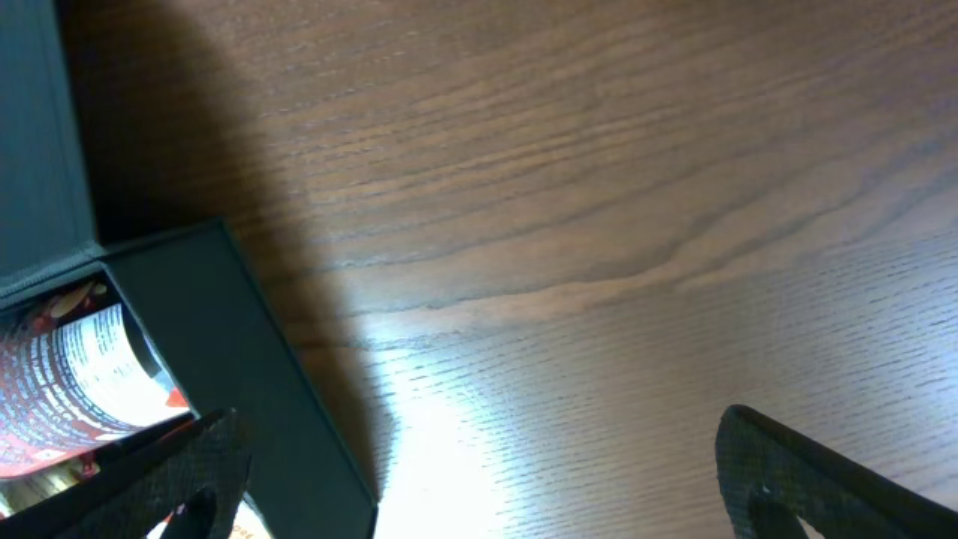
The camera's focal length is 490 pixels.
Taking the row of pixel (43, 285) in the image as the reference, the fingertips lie below it.
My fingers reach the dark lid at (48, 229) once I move 14.0 cm to the left, 1.7 cm up and 7.6 cm forward.
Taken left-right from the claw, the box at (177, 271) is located 11.7 cm to the left.
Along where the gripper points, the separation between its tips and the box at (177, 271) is 9.8 cm.
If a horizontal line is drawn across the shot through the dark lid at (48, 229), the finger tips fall below it.
